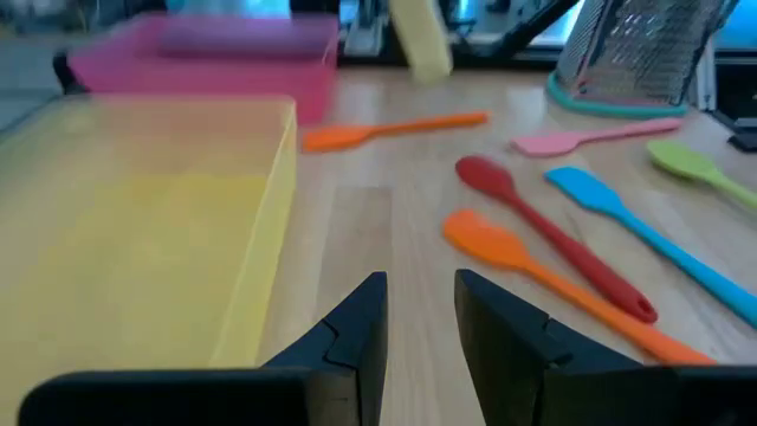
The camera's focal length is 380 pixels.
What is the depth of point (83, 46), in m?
0.391
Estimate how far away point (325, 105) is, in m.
0.430
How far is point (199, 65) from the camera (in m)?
0.364
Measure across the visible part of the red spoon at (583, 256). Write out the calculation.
Actual size ≈ 19.7 cm
Edge pixels: (462, 157), (657, 316)
Apparent size = √((657 − 462)² + (316 − 157)²) = 252 px
